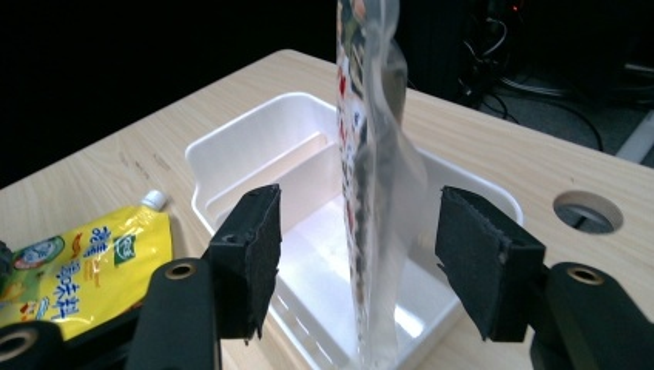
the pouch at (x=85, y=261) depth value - 304 millimetres.
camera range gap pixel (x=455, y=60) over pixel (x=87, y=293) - 974 millimetres.
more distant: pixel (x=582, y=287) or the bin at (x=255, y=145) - The bin at (x=255, y=145).
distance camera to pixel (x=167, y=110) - 539 millimetres.
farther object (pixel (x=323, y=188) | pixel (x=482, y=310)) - Pixel (x=323, y=188).
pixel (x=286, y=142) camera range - 346 millimetres.
